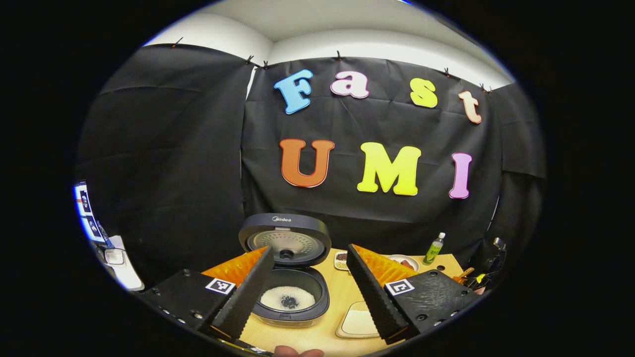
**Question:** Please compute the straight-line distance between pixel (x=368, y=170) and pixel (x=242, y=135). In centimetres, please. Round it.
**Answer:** 79

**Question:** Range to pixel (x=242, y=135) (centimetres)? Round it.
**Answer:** 89

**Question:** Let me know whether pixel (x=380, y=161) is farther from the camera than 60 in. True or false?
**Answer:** false

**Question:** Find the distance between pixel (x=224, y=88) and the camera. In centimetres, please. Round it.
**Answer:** 68

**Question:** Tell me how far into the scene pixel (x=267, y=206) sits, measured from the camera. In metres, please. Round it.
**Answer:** 0.94

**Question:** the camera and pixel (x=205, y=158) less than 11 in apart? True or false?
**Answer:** false

